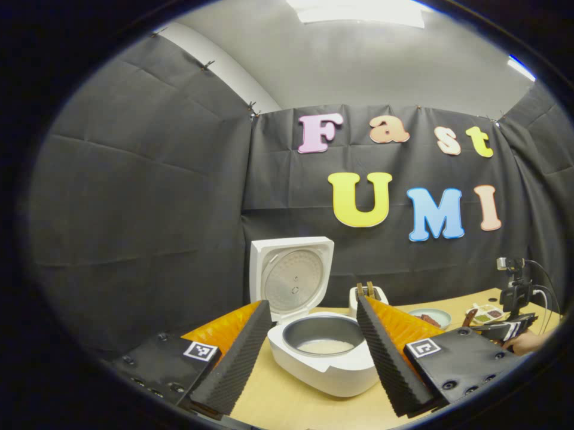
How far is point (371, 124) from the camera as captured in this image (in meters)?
0.991

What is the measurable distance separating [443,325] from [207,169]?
1349mm

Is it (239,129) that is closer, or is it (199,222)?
(199,222)

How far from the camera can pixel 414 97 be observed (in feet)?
5.621

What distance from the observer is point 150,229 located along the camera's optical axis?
0.594 meters

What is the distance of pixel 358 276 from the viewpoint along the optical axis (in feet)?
2.884

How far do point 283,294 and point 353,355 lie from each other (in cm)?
26.5

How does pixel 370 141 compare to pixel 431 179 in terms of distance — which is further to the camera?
pixel 370 141

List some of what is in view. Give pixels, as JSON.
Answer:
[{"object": "white rice cooker", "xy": [325, 364]}]

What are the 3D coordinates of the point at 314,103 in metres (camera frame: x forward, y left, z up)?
(2.603, -0.392, 2.075)

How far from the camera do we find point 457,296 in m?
0.601

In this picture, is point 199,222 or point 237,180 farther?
point 237,180

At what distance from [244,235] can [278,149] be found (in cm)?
66.3

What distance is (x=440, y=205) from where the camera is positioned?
76.2cm

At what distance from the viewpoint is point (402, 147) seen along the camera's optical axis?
0.899 metres

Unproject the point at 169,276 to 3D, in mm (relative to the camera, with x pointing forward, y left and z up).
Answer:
(642, 493, -278)

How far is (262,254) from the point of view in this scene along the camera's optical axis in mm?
415

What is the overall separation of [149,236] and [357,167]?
1.070 m
